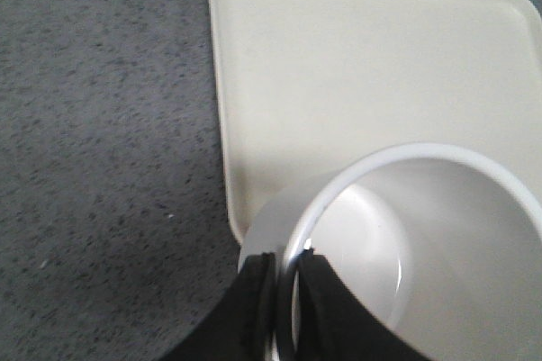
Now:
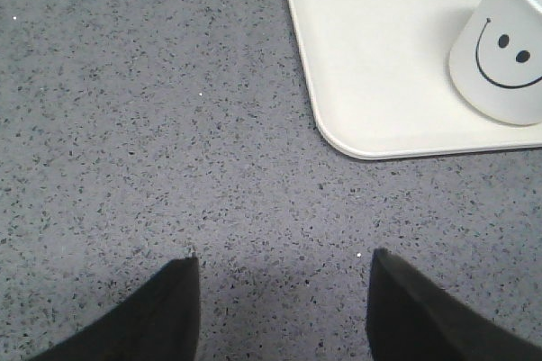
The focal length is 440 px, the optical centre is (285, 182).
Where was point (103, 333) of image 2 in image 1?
on the gripper
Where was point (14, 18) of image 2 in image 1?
out of view
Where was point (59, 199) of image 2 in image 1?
out of view
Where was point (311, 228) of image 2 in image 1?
hidden
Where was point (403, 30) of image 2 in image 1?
[331, 99]
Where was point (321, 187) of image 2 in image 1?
hidden
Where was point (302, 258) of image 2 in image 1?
out of view
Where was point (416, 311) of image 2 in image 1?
on the gripper
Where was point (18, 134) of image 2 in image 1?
out of view
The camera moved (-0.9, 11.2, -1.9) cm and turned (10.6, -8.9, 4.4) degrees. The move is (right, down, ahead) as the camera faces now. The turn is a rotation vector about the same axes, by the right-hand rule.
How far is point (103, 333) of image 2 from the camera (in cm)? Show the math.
In image 1: it moves with the camera, so can't triangulate
Depth ≈ 7.9 cm
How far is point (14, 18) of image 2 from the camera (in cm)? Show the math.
In image 1: out of view, so can't triangulate
Depth ≈ 29.1 cm
